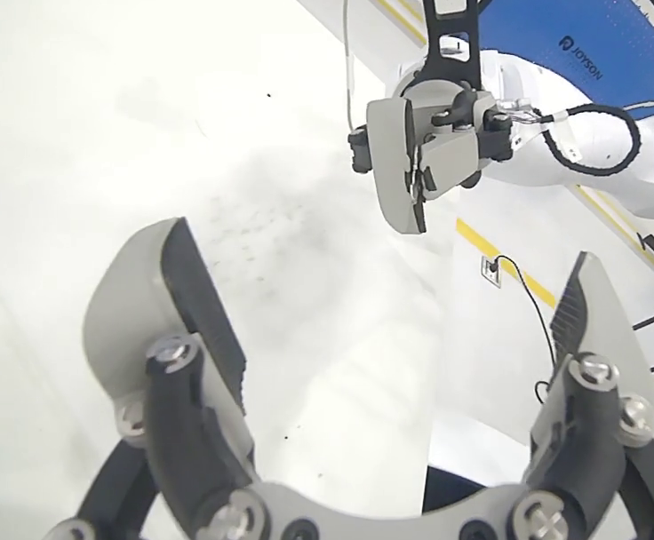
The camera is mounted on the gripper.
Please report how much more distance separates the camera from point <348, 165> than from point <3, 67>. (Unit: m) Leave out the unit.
0.172

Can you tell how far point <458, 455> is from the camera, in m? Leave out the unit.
0.756

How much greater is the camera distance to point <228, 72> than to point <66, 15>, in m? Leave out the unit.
0.082

